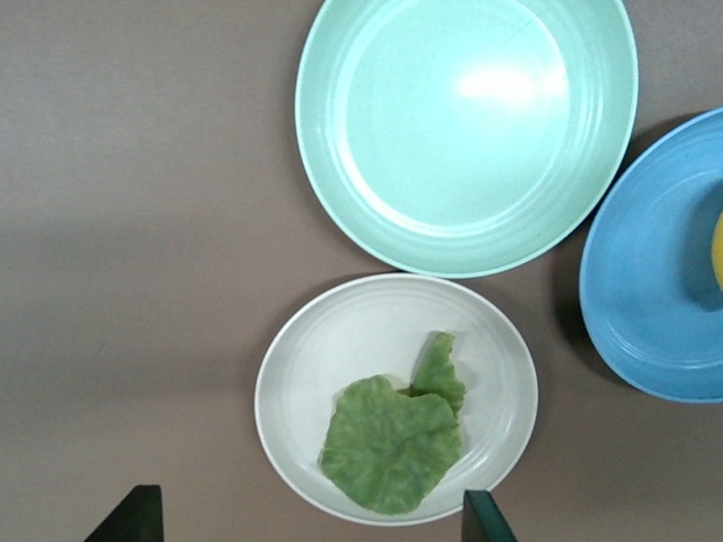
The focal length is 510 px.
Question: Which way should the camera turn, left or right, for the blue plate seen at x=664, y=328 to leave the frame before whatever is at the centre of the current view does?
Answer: Left.

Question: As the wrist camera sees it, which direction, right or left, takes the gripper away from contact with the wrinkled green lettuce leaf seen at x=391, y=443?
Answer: Left.

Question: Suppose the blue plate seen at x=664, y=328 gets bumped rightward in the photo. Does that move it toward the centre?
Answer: No.

